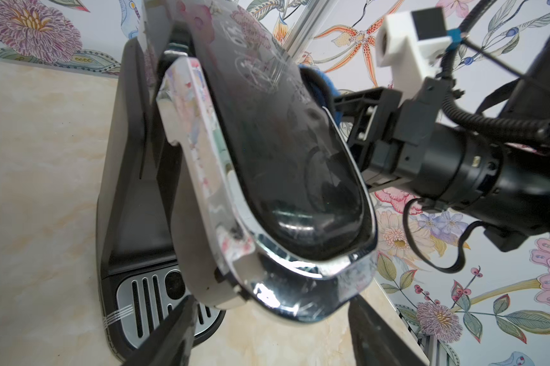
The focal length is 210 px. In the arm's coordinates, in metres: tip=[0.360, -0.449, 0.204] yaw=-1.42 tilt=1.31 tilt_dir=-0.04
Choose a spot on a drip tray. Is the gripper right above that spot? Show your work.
Drip tray: pixel (150, 293)
Going straight down, the gripper lands at: (162, 363)
Error right in the picture ≈ -0.033 m
Error up in the picture ≈ 0.049 m
Picture right, in the arm's axes = (cos(yaw), sin(yaw)) = (cos(-1.42), sin(-1.42)) = (0.150, -0.989)
Picture up, in the arm's axes = (-sin(yaw), cos(yaw)) = (0.989, 0.150)
Move = error right × picture right + error up × picture up = -0.033 × (0.150, -0.989) + 0.049 × (0.989, 0.150) = (0.044, 0.040) m
Target = tip + move = (0.360, -0.449) + (0.044, 0.040) = (0.404, -0.409) m
Length of the move = √(0.044² + 0.040²) = 0.059 m
Lined up (within 0.02 m)? 0.059 ≥ 0.02, so no
